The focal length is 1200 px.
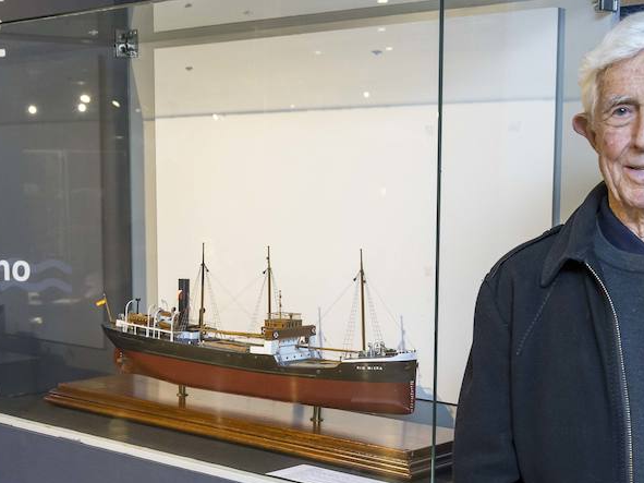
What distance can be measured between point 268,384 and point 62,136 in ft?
2.62

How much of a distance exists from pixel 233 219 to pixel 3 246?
64 centimetres

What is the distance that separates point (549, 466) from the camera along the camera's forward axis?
1543 millimetres

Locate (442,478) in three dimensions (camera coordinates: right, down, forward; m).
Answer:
(0.19, 0.37, 1.91)

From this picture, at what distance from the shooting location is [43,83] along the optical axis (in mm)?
2606

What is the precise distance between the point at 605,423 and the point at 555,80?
74cm

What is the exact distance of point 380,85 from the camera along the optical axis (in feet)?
6.67

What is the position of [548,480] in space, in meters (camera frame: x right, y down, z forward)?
(0.29, 0.30, 1.55)

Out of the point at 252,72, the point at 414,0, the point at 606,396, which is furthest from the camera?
the point at 252,72

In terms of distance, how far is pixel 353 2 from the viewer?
2022 mm

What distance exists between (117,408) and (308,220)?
2.00ft

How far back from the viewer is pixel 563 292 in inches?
61.7

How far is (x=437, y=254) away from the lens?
5.98ft

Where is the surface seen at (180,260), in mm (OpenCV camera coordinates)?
(-286, 37, 2408)

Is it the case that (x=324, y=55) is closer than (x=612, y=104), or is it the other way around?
(x=612, y=104)

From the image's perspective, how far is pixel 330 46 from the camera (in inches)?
83.7

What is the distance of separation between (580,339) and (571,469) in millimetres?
163

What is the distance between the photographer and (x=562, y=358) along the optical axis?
1549 millimetres

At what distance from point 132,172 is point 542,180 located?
0.88 m

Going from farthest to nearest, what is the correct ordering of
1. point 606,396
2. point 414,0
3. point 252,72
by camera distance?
point 252,72 → point 414,0 → point 606,396

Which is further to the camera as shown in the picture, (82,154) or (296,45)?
(82,154)

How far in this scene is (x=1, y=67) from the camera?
2.61 m

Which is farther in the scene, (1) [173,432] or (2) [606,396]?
(1) [173,432]
